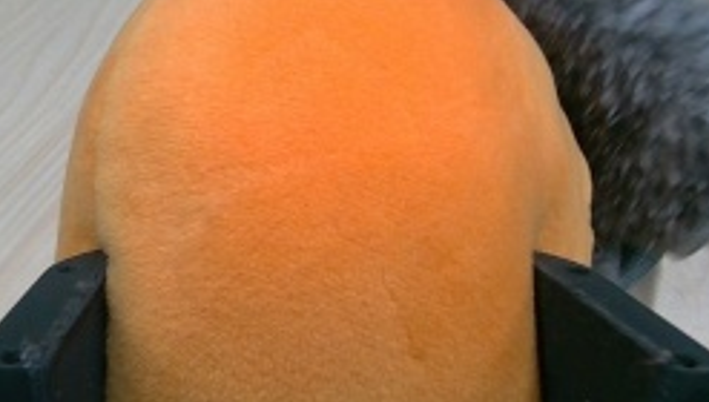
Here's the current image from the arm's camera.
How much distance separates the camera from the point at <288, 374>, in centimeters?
8 centimeters.
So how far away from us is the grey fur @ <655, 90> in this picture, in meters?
I'd estimate 0.15 meters.
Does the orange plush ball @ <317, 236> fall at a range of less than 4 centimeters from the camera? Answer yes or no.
No
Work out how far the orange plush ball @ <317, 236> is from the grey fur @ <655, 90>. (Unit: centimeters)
About 10 centimeters.
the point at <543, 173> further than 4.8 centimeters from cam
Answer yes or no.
Yes
